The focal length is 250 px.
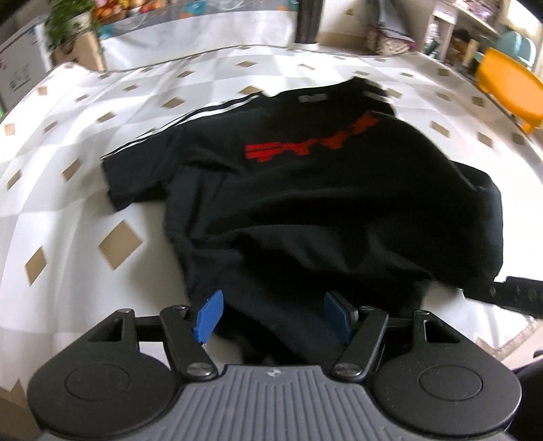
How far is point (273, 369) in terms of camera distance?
0.06 meters

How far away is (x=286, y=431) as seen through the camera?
0.04 m

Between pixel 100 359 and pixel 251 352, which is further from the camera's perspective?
pixel 251 352

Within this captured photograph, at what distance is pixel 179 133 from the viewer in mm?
267

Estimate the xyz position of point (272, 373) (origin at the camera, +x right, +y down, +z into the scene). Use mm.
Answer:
(0, 36, 60)

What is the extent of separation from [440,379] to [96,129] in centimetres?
52.9

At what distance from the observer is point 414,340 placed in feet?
0.23

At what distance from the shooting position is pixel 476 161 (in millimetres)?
289

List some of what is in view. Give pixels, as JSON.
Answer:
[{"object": "black T-shirt", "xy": [305, 203]}, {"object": "orange chair", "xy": [509, 88]}]

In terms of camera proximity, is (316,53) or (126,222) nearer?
(126,222)

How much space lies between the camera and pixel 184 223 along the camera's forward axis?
0.680ft

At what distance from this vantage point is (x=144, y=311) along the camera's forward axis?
0.16m

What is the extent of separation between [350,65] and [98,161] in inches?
27.81

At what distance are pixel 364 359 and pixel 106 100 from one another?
0.67m

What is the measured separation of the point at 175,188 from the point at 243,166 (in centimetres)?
7.0

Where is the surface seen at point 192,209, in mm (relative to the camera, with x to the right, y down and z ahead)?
(-72, -25, 216)

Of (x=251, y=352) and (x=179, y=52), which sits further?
(x=179, y=52)

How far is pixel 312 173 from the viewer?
237 mm
